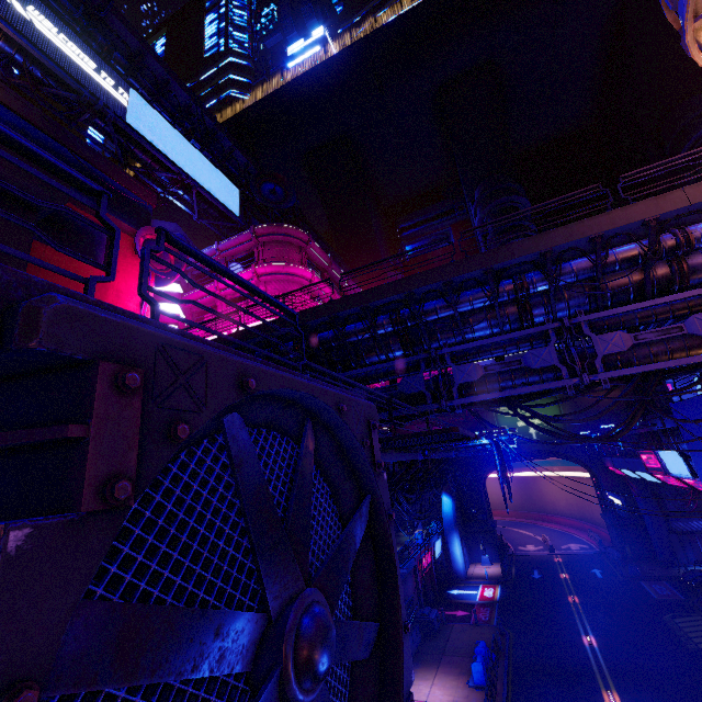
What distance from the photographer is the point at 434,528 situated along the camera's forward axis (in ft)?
136

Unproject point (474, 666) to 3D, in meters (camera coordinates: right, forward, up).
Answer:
(6.92, 19.67, -17.67)

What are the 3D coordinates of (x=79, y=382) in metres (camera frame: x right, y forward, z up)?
(-1.21, 1.57, -0.14)

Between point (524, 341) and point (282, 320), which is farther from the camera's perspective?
point (282, 320)

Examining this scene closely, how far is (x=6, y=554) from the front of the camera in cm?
118

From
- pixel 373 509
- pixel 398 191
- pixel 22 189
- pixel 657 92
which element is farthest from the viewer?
pixel 398 191

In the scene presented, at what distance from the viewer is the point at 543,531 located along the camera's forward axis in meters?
55.3

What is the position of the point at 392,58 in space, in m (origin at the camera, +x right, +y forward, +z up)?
(6.38, 54.44, 45.34)

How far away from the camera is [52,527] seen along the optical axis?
1310 millimetres

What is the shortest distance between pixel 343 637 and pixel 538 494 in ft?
240

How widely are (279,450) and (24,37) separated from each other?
115ft

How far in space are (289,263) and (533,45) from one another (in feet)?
170

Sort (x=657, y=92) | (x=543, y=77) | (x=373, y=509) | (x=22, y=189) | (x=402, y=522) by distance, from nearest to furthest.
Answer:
1. (x=373, y=509)
2. (x=22, y=189)
3. (x=402, y=522)
4. (x=657, y=92)
5. (x=543, y=77)

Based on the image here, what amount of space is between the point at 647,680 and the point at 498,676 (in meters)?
7.51

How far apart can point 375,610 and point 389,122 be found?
7079 centimetres

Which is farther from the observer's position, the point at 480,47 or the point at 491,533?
the point at 480,47

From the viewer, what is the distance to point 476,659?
787 inches

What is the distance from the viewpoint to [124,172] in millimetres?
28641

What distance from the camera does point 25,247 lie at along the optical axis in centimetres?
679

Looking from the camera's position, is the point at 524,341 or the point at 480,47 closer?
the point at 524,341

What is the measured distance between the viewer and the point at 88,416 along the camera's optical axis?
59.2 inches

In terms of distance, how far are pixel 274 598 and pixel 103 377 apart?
6.50 ft

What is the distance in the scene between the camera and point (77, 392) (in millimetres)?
1555
